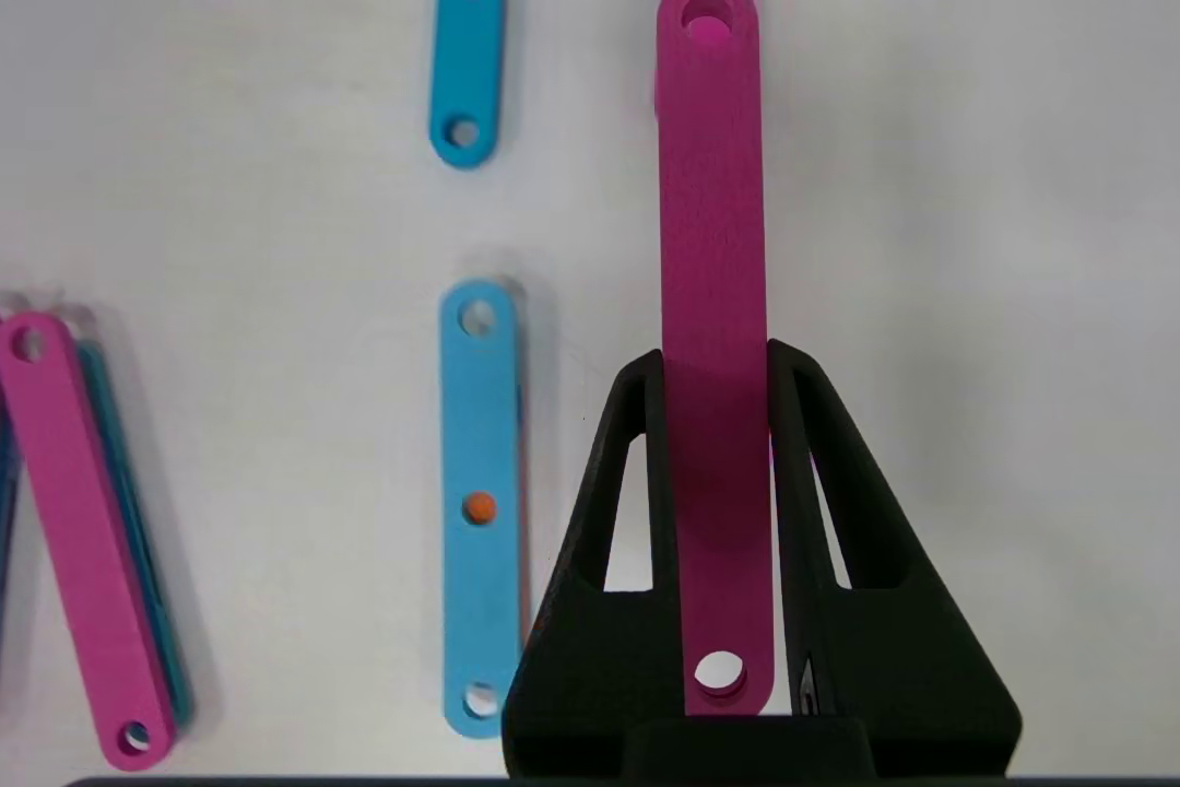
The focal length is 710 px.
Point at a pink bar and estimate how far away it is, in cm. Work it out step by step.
Location: (712, 219)
Opposite edges: (662, 358), (766, 355)
Span in the image = √((766 - 662)² + (358 - 355)²) = 104 px
Actual span ≈ 2.0 cm
Distance = focal length × actual span / span in the image = 710 × 2.0 / 104 = 13.7 cm
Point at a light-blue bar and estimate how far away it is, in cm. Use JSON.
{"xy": [480, 508], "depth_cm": 18.9}
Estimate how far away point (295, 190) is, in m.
0.202
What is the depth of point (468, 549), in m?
0.186
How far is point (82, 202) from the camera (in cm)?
20.5
